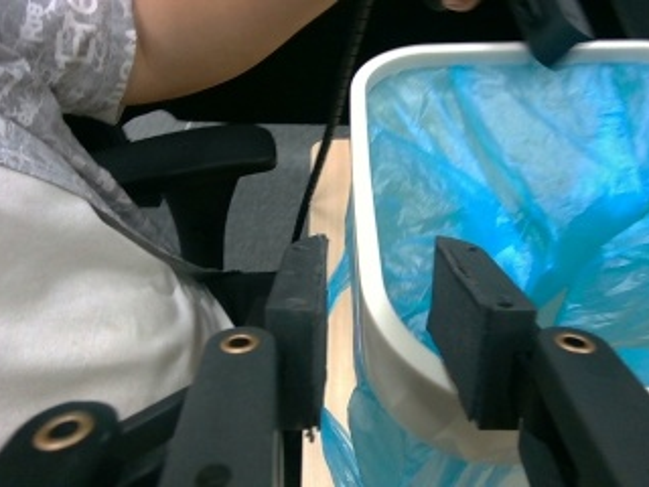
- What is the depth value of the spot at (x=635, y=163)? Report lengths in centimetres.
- 21.5 cm
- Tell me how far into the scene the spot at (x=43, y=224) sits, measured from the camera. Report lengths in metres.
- 0.301 m
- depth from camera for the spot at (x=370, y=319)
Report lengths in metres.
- 0.099 m
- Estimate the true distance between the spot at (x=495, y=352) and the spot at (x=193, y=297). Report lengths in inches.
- 16.0 in
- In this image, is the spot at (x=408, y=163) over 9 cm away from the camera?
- yes
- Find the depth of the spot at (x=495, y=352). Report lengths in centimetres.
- 7.6 cm
